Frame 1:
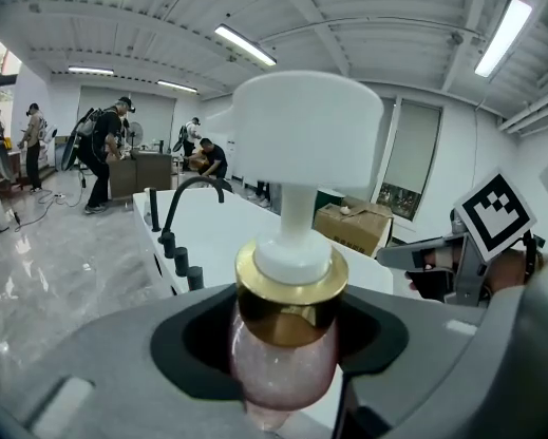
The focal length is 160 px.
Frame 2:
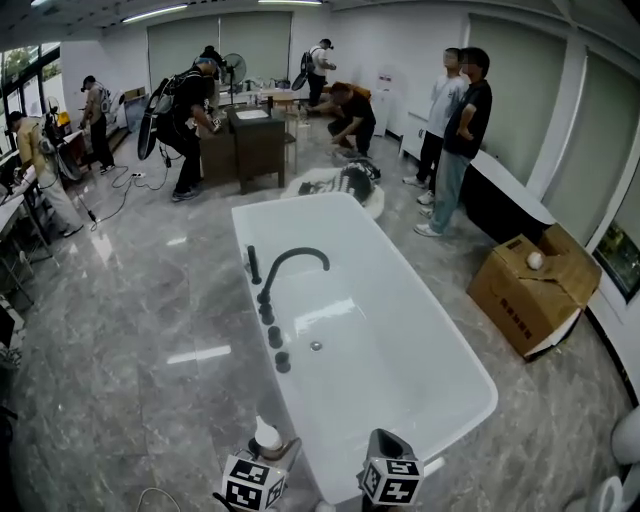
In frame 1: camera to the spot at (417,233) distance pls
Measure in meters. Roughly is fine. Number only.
2.3

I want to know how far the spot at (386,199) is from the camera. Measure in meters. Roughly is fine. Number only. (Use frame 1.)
2.6

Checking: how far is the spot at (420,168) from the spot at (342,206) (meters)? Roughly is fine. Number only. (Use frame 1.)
1.7

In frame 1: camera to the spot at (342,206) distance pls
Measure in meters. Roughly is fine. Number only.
2.4

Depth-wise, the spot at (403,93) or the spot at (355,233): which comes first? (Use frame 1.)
spot at (355,233)

